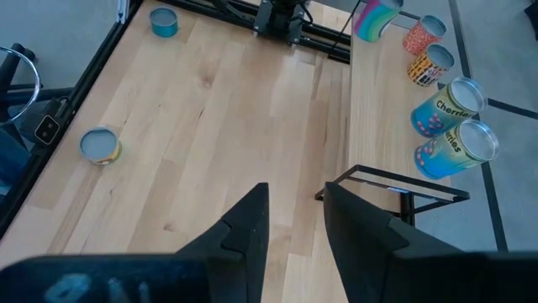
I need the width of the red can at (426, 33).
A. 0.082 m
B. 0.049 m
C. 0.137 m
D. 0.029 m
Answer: B
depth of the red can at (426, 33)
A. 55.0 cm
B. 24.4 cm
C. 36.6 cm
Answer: A
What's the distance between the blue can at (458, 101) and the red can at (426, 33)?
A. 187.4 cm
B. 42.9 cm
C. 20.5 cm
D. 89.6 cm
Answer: C
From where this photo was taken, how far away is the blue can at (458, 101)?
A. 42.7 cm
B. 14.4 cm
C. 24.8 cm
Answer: A
